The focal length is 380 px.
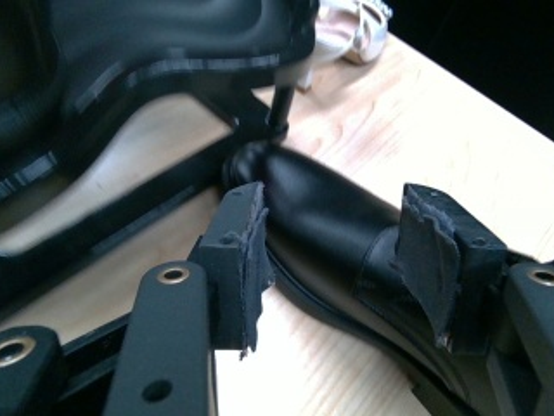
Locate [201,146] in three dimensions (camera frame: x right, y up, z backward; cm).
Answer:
(-6.3, 5.1, -31.8)

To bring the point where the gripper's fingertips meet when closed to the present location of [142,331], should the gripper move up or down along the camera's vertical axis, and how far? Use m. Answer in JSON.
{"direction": "down", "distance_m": 0.017}

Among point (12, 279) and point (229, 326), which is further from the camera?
point (12, 279)

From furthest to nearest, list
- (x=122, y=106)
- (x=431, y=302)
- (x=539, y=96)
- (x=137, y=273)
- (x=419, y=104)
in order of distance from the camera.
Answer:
(x=539, y=96) → (x=419, y=104) → (x=137, y=273) → (x=122, y=106) → (x=431, y=302)

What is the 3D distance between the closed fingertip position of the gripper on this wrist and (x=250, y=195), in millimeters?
25

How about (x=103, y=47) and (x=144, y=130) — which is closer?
(x=103, y=47)

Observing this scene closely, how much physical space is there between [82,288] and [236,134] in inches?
6.45

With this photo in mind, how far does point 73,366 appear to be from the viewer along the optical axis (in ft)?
0.215

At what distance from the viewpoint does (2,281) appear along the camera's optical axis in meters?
0.215

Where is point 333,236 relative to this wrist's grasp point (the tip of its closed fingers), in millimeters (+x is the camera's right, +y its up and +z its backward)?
(17, -14, -104)

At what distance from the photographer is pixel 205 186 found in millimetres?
289

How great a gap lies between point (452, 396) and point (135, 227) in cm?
21.9

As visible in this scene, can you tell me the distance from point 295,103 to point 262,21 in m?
0.135

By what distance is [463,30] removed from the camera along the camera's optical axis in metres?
1.148

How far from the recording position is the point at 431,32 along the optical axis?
3.959 feet

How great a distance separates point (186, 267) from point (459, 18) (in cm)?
135.3

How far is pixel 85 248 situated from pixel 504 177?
1.263 feet

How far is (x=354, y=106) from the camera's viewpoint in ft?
1.295

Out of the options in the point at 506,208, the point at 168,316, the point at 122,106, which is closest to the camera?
the point at 168,316

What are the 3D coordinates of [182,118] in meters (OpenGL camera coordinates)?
(-0.082, 0.078, -0.333)

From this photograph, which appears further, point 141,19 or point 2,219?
point 141,19

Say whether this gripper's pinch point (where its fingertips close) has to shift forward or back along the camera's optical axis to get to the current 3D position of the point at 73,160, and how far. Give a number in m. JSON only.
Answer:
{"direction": "forward", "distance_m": 0.049}

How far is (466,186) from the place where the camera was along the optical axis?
0.357m

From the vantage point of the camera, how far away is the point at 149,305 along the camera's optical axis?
0.212 feet

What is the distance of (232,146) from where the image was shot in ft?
1.019

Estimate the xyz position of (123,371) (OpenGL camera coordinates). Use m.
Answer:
(-0.021, -0.022, -0.052)
